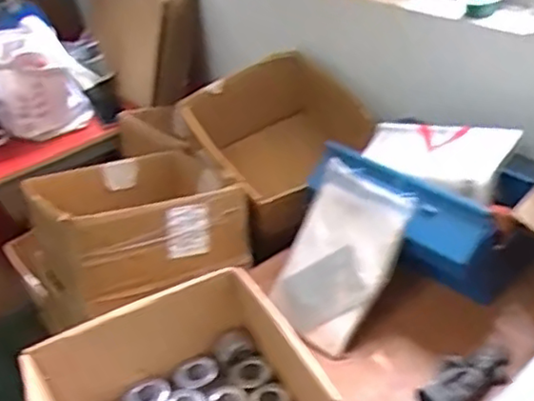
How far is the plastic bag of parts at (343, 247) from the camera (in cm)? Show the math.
Edges: (375, 183), (305, 341)
Physical size ≈ 28.4 cm
Apparent size = √((375 - 305)² + (341 - 183)²) = 173 px
Focal length ≈ 660 px
Depth = focal length × physical size / apparent size = 660 × 28.4 / 173 = 108.3 cm
